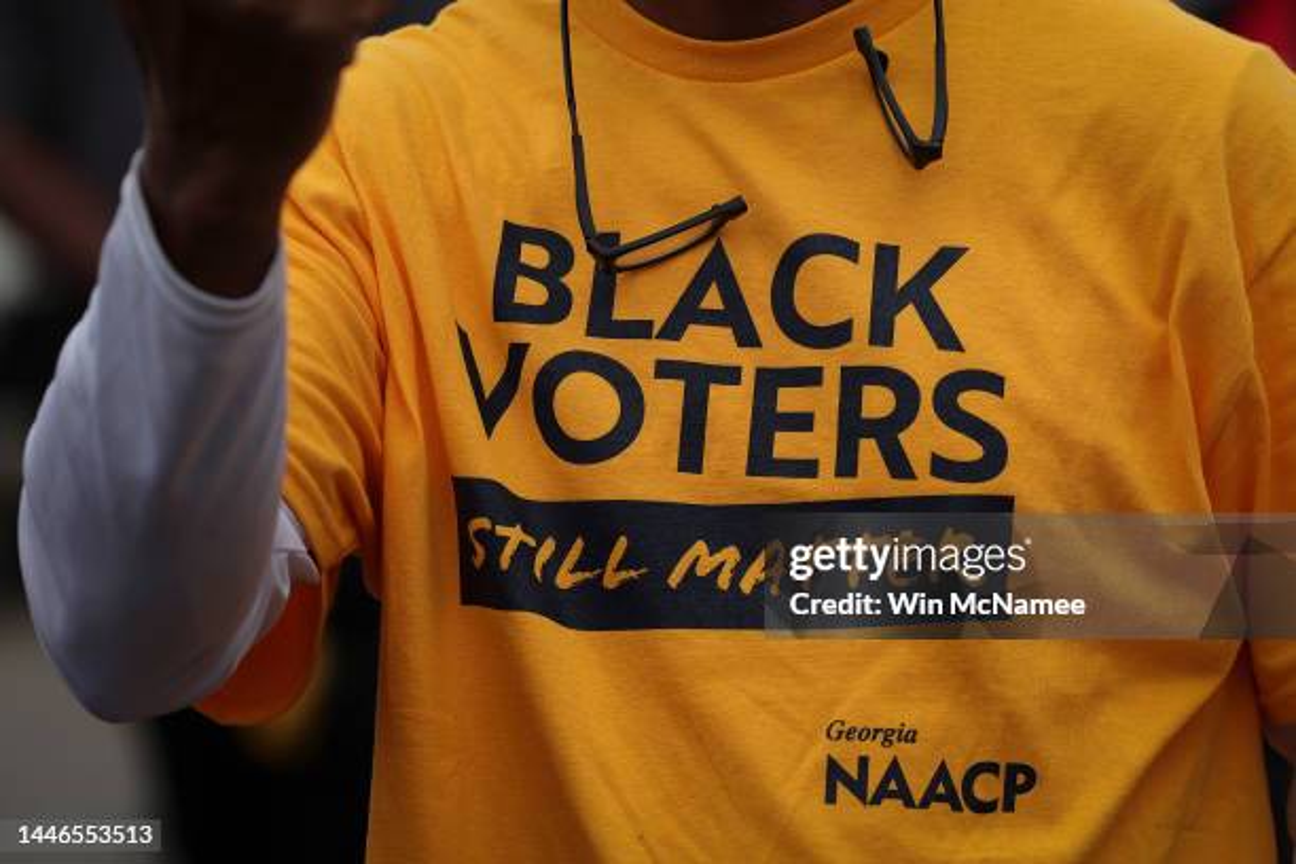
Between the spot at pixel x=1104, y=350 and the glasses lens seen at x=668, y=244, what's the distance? Around 0.19 meters.
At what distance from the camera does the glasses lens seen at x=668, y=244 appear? 1.44 meters from the camera.
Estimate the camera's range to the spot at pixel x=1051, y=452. 1.42 meters from the camera.
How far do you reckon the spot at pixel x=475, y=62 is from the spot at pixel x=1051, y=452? The distance is about 0.32 meters.
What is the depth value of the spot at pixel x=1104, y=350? The spot at pixel x=1104, y=350 sits about 1.43 meters away.
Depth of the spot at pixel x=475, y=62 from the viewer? The camera is 1.49 meters from the spot at pixel x=475, y=62.
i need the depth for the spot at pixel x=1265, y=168 The camera is 1.43 meters from the spot at pixel x=1265, y=168.
